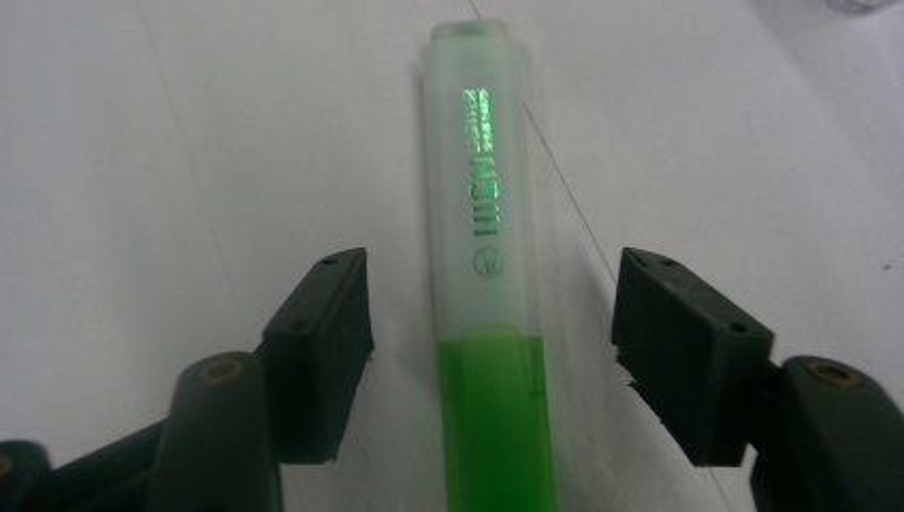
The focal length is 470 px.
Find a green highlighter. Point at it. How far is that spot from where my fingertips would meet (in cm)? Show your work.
Where the fingertips would meet: at (487, 282), depth ≈ 11.2 cm
Green highlighter: at (499, 478), depth ≈ 9.6 cm
Ahead = object depth - fingertip depth = 9.6 - 11.2 = -1.6 cm
Right of the fingertips ≈ 0.1 cm
Down from the fingertips ≈ 4.0 cm
Total distance = √(ahead² + right² + down²) = √((-1.6)² + 0.1² + 4.0²) = 4.3 cm
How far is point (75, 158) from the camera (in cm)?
13.1
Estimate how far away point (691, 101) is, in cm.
12.5
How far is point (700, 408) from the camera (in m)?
0.07
